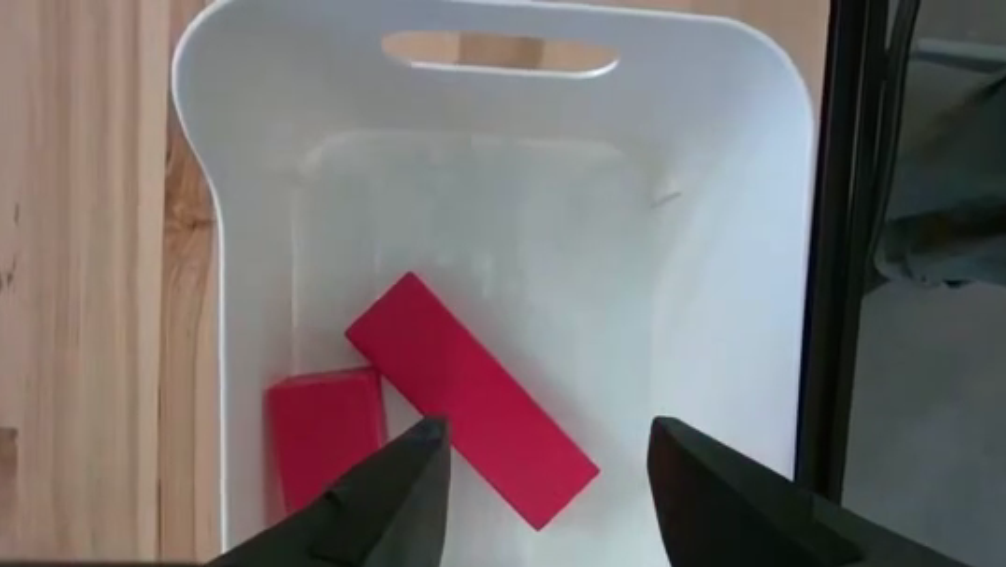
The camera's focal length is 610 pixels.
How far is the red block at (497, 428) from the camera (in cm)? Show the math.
Actual size ≈ 9.0 cm
Opposite edges: (376, 301), (567, 502)
Size in the image = √((567 - 376)² + (502 - 301)²) = 277 px
Depth = focal length · actual size / size in the image = 610 · 9.0 / 277 = 19.8 cm
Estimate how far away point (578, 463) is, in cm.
20.1
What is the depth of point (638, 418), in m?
0.219
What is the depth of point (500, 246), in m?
0.208
